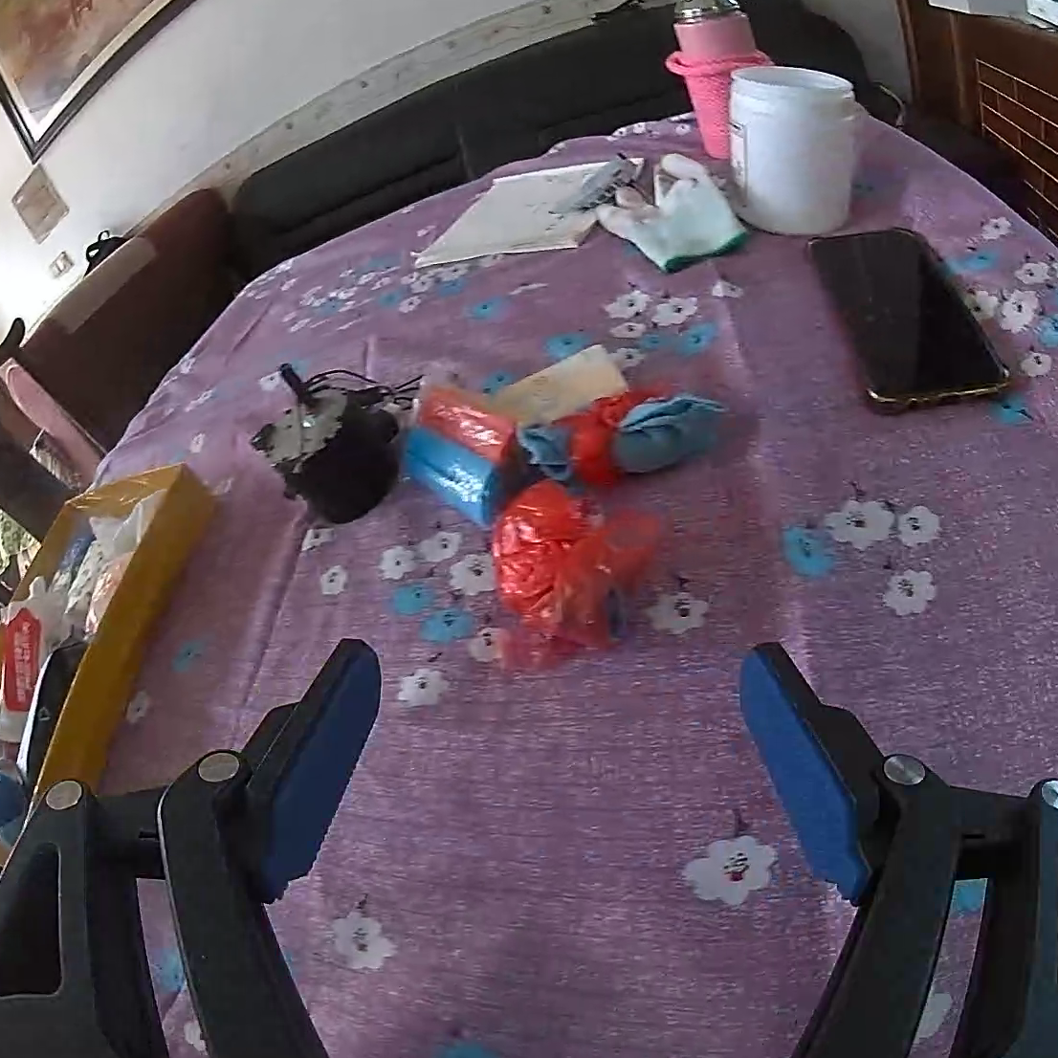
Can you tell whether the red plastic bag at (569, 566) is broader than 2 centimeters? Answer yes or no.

Yes

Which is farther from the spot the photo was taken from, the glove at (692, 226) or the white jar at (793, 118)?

The glove

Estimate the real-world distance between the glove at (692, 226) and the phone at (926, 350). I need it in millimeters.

Around 181 millimeters

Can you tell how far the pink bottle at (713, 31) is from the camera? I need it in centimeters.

Around 37.9 centimeters

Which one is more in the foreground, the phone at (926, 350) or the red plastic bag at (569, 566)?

The red plastic bag

